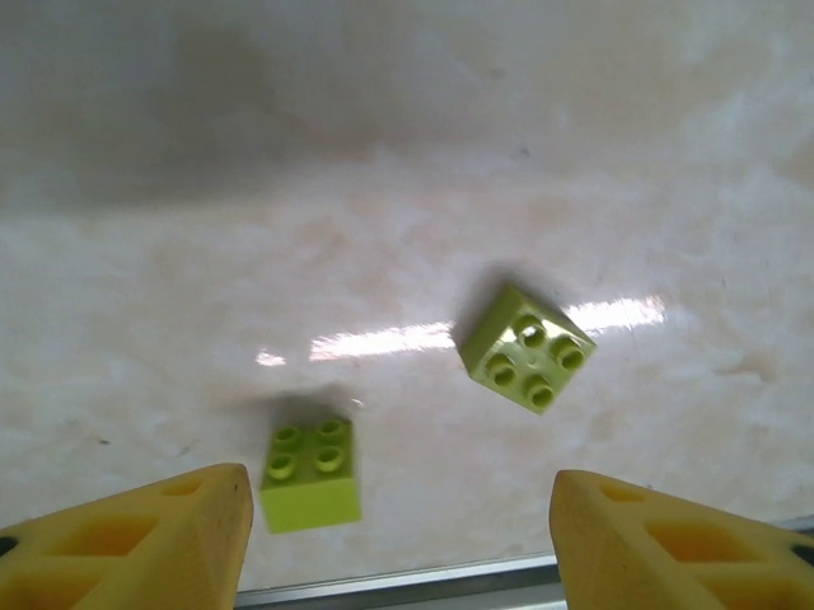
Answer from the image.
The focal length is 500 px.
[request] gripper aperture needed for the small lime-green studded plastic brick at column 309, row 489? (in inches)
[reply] approximately 1.2 in
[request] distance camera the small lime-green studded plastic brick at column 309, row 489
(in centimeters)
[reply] approximately 16.2 cm
